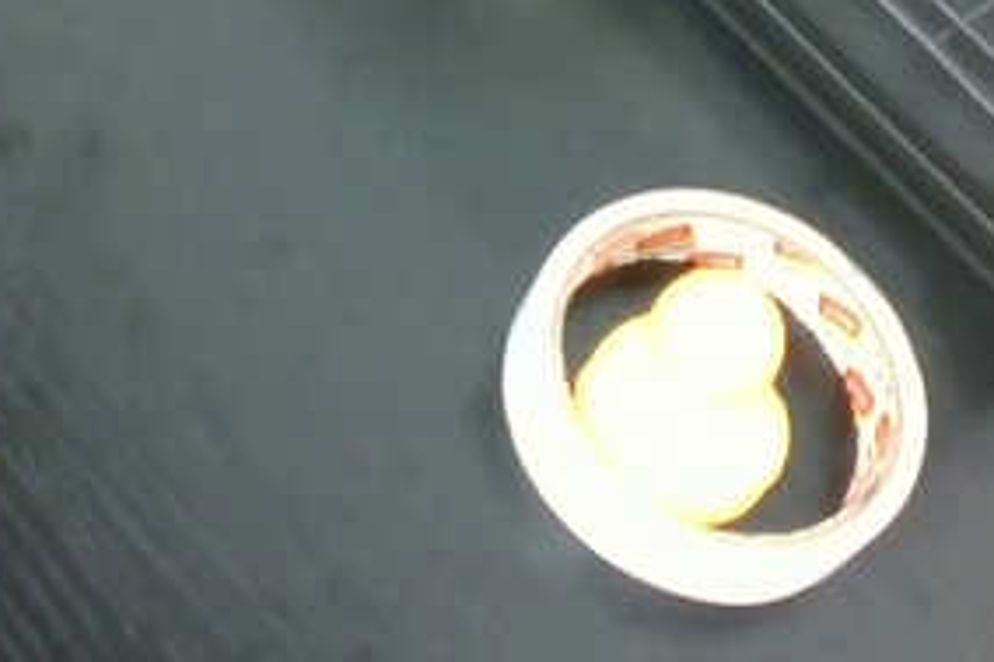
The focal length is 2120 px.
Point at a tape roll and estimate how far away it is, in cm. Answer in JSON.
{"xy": [666, 225], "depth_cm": 48.5}
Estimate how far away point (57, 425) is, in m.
0.444
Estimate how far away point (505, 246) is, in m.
0.497
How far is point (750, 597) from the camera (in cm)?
44.5
